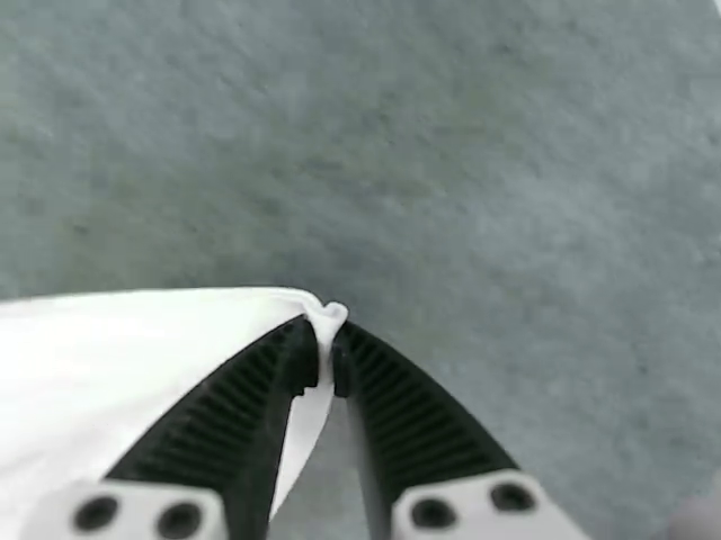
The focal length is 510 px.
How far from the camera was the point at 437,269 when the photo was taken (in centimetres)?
20.4

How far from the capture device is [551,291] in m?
0.211

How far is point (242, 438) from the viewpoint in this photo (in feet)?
0.299

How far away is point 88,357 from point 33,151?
0.075 metres

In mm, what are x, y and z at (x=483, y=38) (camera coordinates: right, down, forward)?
(49, -85, 194)

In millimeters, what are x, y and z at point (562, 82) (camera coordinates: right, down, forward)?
(81, -70, 199)

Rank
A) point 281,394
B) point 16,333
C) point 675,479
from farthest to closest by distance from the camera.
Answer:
point 675,479
point 16,333
point 281,394

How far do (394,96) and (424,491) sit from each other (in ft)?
0.499

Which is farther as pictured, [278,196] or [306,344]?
[278,196]

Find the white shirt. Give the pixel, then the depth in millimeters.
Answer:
(112, 359), 180 millimeters

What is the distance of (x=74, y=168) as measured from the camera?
18.4 centimetres

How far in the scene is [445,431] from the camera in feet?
0.304

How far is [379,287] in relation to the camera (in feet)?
0.663

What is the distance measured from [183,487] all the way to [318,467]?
0.138m

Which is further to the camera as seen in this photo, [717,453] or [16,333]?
[717,453]

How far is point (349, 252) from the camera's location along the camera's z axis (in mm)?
199

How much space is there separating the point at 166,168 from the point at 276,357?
105mm

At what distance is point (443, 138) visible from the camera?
0.197 metres
